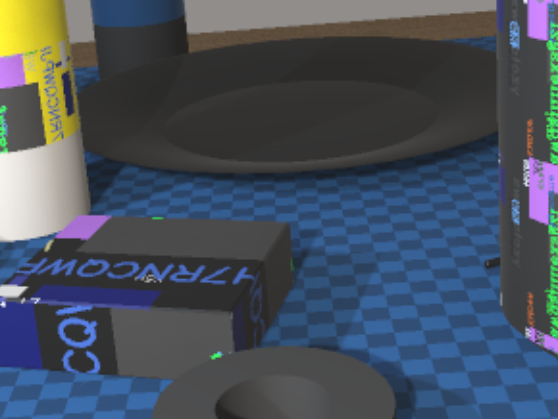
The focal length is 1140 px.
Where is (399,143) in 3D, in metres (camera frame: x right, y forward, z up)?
(0.059, 0.564, 0.033)

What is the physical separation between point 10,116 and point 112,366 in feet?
0.475

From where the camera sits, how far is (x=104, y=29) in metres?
0.708

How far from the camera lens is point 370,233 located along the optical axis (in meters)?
0.471

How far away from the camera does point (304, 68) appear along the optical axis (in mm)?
699

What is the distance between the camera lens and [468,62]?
0.659 m

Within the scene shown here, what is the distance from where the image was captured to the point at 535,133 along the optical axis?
0.338 metres

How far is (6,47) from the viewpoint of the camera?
1.512 ft

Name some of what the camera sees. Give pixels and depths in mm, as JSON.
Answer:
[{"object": "box", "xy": [143, 295], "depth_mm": 370}, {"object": "plate", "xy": [293, 104], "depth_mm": 641}]

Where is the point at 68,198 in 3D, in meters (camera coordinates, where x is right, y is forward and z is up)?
(-0.092, 0.497, 0.005)

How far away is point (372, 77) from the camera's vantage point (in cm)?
67.7

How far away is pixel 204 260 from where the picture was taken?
0.392 meters
